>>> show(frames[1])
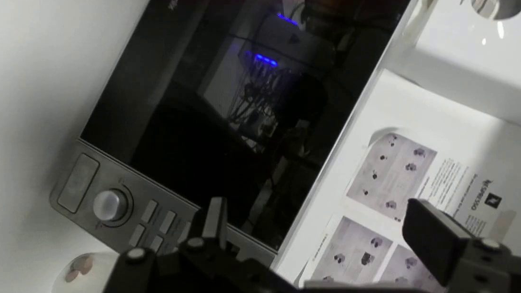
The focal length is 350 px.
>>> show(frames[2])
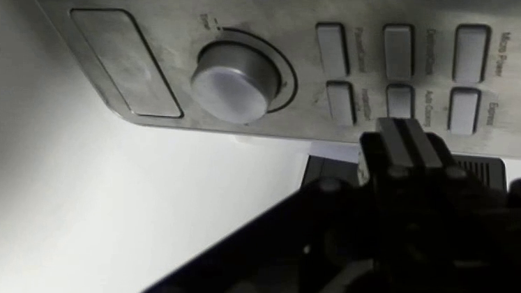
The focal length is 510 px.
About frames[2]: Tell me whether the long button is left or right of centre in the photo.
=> Right
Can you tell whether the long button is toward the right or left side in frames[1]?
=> Left
